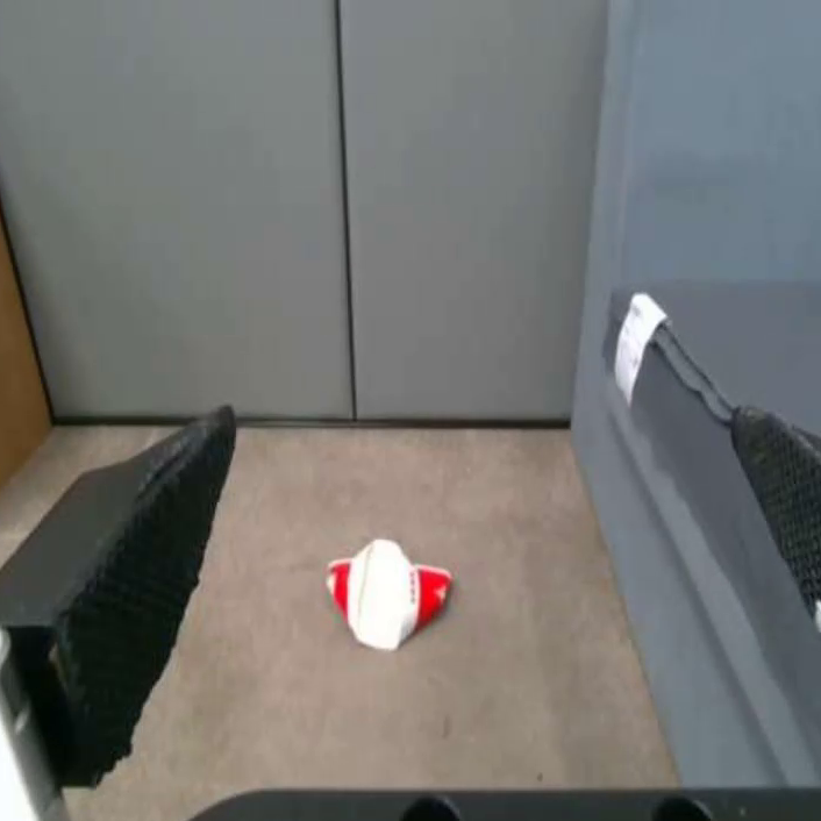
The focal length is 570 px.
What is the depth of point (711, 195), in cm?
74.9
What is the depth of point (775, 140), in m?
0.729
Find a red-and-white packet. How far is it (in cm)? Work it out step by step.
Position in the image: (386, 594)
Endpoints: (344, 616), (430, 567)
Apparent span = sqrt((430 - 344)^2 + (616 - 567)^2) = 99 px
Real span ≈ 12.7 cm
Distance from the camera = focal length * real span / apparent span = 570 * 12.7 / 99 = 73.1 cm
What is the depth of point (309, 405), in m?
1.100
